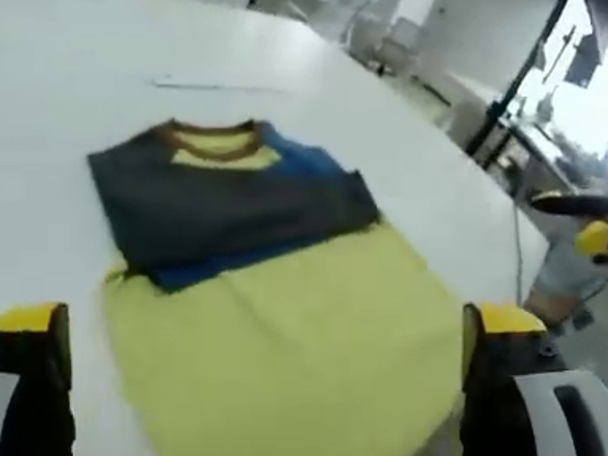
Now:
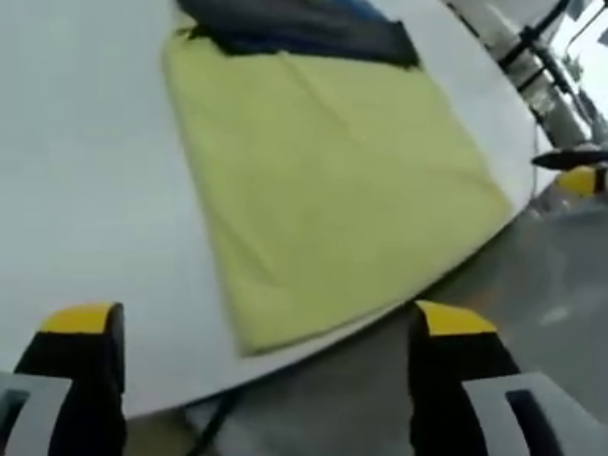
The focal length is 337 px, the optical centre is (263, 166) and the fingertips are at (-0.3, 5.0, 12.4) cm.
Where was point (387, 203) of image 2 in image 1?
[343, 415]
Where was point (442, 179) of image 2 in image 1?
[407, 358]
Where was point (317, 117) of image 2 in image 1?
[264, 347]
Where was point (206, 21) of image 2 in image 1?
[139, 257]
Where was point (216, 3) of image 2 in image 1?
[150, 226]
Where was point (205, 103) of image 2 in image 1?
[141, 367]
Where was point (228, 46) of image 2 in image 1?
[165, 283]
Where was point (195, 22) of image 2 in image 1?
[127, 264]
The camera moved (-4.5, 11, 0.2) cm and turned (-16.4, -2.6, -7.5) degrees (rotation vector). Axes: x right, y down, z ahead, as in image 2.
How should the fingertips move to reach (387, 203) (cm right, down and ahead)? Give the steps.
Same point in image 1: (343, 415)
Lens distortion: too large to triangulate
Depth by eye: about 25.1 cm
Right of the camera: about 9.7 cm
Down from the camera: about 2.9 cm
Offset = (right, down, depth) - fingertips = (9.7, 2.9, 25.1) - (-0.3, 5.0, 12.4) = (10.0, -2.1, 12.7) cm
Between the fingers? no
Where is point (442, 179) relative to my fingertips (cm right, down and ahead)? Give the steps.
Same point in image 1: (407, 358)
Lens distortion: too large to triangulate
Depth by eye: about 30.3 cm
Right of the camera: about 17.8 cm
Down from the camera: about 1.3 cm
Offset = (right, down, depth) - fingertips = (17.8, 1.3, 30.3) - (-0.3, 5.0, 12.4) = (18.1, -3.7, 17.9) cm
Between the fingers? no
